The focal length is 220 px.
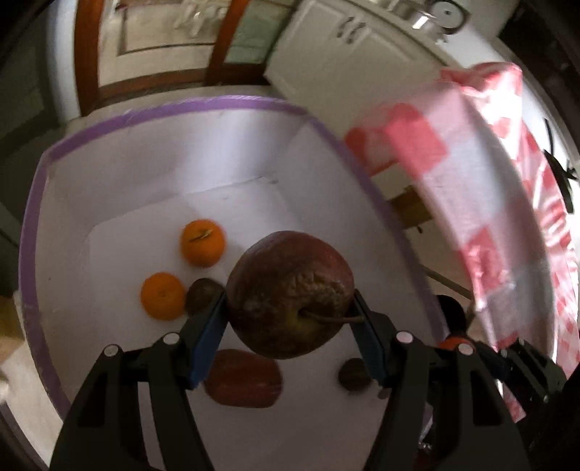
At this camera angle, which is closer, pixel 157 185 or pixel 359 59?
pixel 157 185

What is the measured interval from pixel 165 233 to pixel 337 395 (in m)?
0.265

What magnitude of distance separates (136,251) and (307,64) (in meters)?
1.124

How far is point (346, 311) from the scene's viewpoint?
9.9cm

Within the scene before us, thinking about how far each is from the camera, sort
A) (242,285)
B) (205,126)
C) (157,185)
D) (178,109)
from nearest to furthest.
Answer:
1. (242,285)
2. (178,109)
3. (205,126)
4. (157,185)

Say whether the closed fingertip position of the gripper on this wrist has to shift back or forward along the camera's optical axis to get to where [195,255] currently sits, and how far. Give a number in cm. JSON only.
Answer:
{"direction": "forward", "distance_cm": 5.3}

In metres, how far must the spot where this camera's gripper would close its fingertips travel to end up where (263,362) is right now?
0.077

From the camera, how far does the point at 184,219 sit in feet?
0.724

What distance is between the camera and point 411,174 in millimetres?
122

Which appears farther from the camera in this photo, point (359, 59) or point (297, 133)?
point (359, 59)

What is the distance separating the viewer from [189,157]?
0.627ft

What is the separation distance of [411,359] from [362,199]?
0.529 ft

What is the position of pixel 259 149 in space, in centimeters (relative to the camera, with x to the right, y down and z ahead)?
(-3.3, -9.8, 23.2)

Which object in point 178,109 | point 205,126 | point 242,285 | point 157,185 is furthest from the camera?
point 157,185

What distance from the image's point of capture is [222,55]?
36.59 inches

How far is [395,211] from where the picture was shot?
0.772 ft

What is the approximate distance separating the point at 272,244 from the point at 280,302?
0.027m

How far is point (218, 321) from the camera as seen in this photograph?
0.317 ft

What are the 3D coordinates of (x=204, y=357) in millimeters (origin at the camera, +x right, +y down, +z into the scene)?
(-33, 47, 74)

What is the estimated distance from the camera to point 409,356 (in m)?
0.062

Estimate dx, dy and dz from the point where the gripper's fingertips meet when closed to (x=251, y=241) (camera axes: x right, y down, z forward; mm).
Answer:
(-41, -31, 113)

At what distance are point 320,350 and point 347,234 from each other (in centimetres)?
13.3

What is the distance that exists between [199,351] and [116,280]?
161 millimetres

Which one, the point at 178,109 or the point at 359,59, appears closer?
the point at 178,109

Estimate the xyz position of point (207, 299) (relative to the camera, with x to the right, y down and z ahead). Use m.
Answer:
(-0.069, 0.052, 0.177)

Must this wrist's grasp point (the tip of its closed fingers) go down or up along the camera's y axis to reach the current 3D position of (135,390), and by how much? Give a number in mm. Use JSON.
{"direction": "down", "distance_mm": 22}

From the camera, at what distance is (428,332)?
167 millimetres
